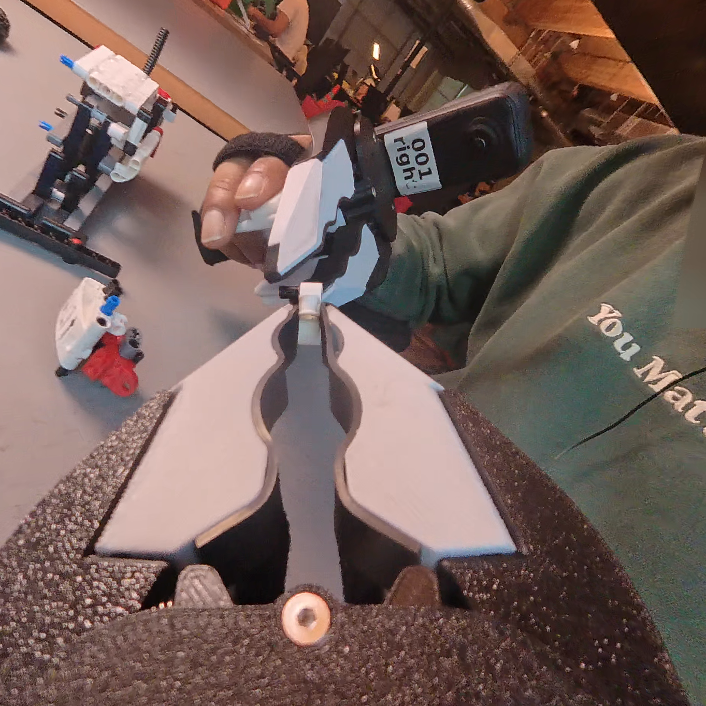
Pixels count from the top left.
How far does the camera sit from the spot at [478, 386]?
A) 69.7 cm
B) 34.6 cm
B

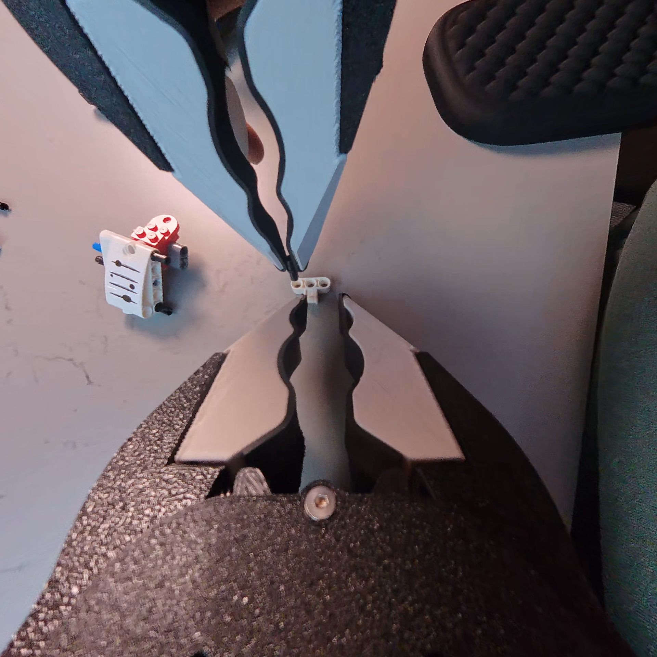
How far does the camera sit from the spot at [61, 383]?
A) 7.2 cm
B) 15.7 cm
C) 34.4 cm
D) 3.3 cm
B

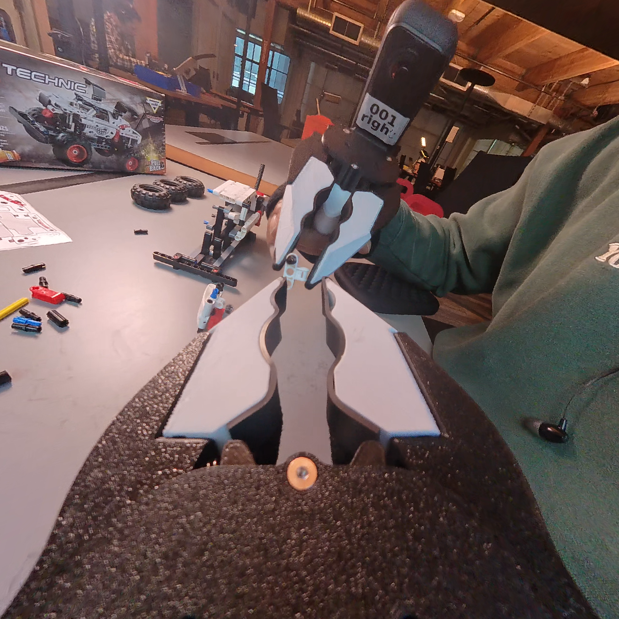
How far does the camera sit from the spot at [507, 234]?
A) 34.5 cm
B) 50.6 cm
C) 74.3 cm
A

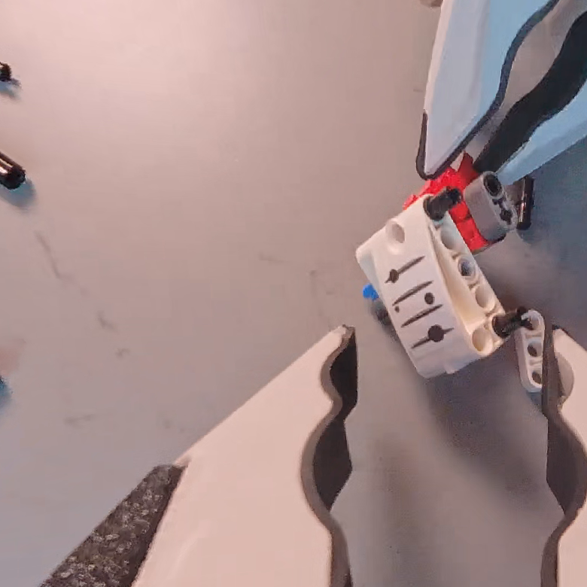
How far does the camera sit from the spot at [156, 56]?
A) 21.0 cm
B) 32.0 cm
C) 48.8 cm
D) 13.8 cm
A

